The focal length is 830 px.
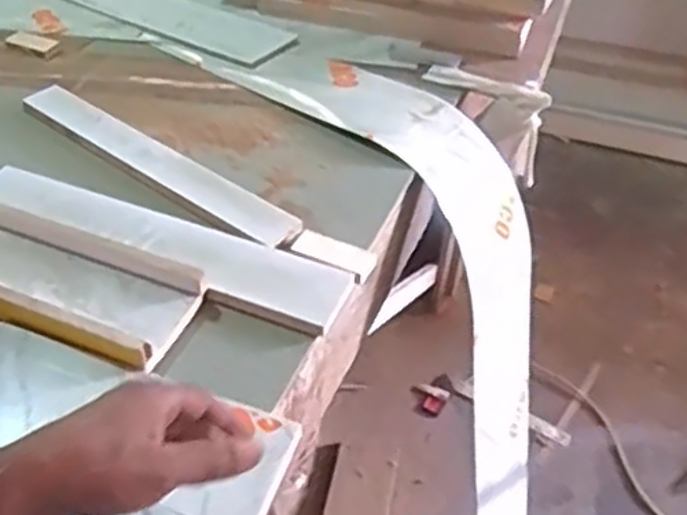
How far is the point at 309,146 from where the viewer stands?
1327mm

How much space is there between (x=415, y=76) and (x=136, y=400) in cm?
116.4

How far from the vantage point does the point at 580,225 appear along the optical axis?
8.720 ft

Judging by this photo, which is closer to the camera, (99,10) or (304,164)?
(304,164)

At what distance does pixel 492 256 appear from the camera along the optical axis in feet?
4.57

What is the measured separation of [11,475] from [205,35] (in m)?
1.40

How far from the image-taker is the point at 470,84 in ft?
4.98

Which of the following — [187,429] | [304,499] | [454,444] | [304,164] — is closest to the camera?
[187,429]

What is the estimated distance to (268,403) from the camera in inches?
37.30

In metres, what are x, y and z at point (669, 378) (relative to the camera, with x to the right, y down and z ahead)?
(0.781, 0.290, 2.196)

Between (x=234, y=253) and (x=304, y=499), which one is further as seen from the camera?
(x=304, y=499)

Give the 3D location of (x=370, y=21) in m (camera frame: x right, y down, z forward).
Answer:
(0.048, -0.478, 1.681)

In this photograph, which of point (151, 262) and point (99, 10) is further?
point (99, 10)

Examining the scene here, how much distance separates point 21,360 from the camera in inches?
36.08

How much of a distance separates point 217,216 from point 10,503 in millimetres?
804

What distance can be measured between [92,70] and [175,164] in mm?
395

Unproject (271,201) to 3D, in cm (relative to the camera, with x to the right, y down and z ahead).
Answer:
(-10.9, -8.4, 120.6)

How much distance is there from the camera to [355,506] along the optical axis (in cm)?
179.8

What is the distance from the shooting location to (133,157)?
1.26 metres

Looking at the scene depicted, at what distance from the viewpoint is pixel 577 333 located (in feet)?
7.51

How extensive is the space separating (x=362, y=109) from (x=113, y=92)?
44.0cm

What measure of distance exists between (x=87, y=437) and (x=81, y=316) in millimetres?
598

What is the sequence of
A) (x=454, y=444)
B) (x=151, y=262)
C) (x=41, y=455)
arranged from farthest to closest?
(x=454, y=444) > (x=151, y=262) > (x=41, y=455)
